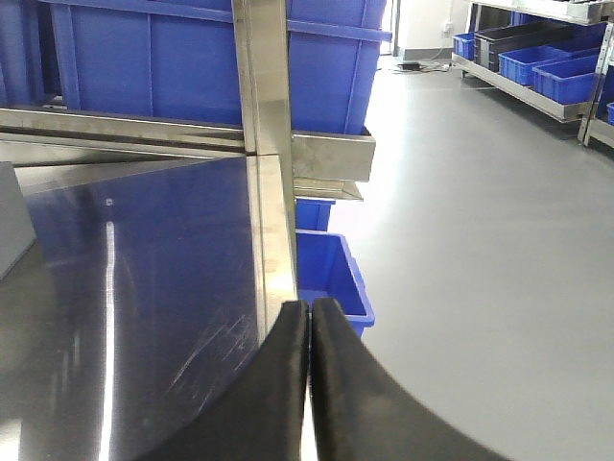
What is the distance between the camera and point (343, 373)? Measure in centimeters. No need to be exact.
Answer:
8
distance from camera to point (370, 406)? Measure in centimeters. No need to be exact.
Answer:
7
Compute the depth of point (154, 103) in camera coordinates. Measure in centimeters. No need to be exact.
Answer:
70
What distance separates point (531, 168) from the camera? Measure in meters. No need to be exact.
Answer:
2.55
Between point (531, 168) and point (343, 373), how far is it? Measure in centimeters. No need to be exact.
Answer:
275
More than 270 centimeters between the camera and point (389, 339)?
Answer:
nope
